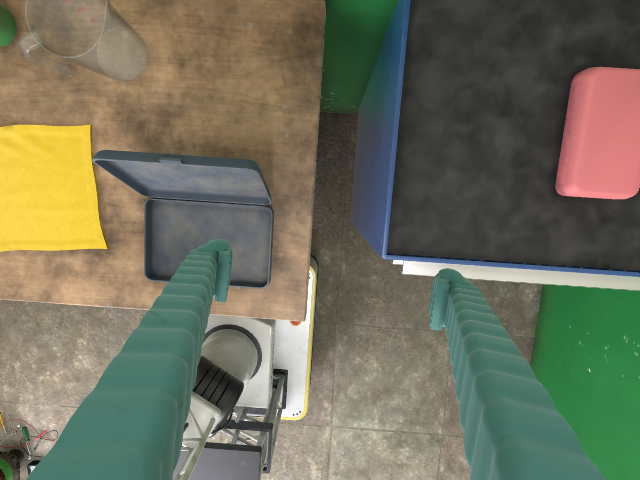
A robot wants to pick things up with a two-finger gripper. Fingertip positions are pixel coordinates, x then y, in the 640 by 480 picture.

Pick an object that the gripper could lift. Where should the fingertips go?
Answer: [[162, 151], [176, 209]]

